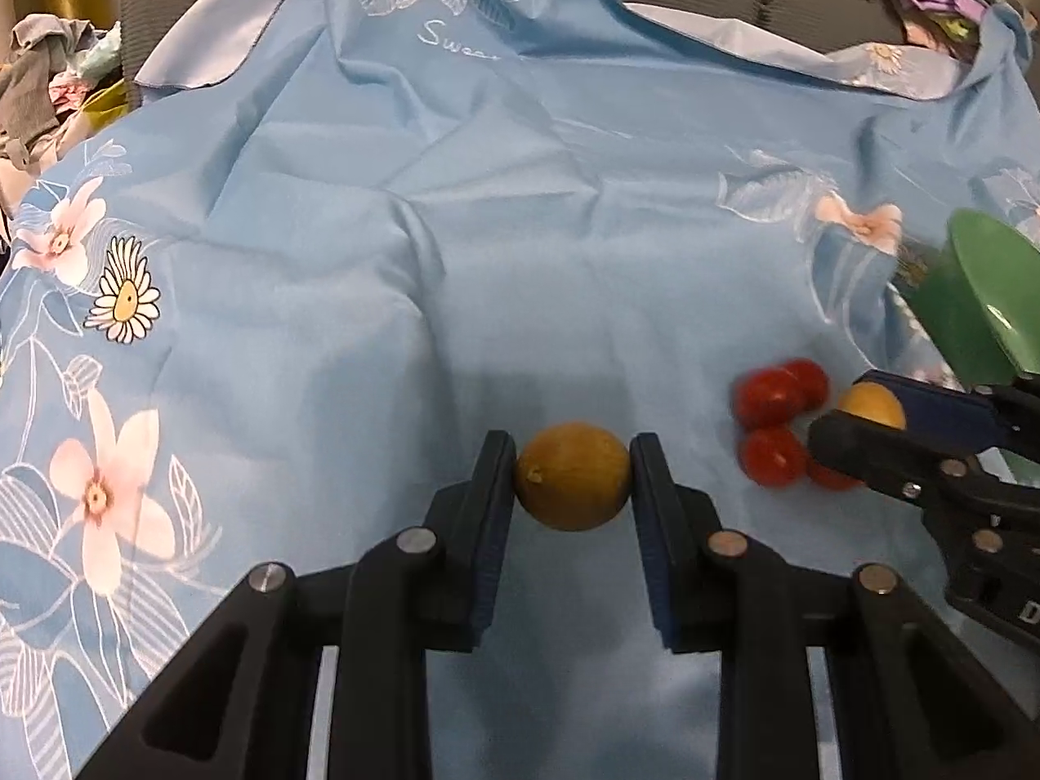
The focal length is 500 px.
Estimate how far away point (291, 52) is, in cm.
34.7
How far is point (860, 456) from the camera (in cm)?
12.0
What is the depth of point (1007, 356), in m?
0.189
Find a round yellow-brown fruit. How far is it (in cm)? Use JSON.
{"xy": [574, 471], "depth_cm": 10.4}
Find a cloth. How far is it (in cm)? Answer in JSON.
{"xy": [443, 194], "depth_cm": 25.0}
